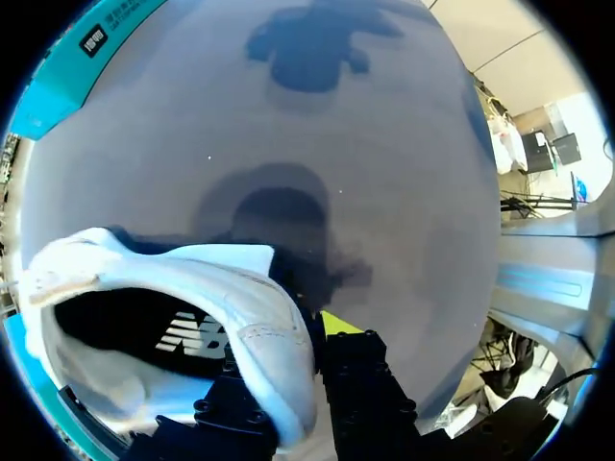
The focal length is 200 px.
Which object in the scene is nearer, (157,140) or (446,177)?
(157,140)

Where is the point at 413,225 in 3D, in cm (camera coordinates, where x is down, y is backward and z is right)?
(-0.9, -16.6, 9.8)

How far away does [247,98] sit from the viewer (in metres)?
0.145

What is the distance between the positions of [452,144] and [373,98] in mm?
108

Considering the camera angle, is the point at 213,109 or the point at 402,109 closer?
the point at 213,109

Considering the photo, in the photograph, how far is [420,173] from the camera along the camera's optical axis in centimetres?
16.7

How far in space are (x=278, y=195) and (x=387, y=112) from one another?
0.136m

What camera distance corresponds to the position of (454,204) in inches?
6.83

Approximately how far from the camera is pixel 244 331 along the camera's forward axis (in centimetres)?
6.5

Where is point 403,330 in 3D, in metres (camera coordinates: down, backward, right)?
(0.094, -0.168, 0.096)

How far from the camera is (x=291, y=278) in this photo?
15.3 centimetres

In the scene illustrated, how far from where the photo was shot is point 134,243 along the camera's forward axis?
13.4 cm

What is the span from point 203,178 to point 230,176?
0.075 feet

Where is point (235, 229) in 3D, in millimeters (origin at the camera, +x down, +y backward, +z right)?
(-4, -147, -53)

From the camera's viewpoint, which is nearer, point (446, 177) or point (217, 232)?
point (217, 232)

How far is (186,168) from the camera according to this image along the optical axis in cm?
14.0

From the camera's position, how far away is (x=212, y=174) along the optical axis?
5.65 inches

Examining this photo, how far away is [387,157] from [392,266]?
0.097m

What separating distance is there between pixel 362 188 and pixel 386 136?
60 millimetres

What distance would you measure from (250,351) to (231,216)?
0.353 feet

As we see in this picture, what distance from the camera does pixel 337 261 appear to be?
0.517 ft
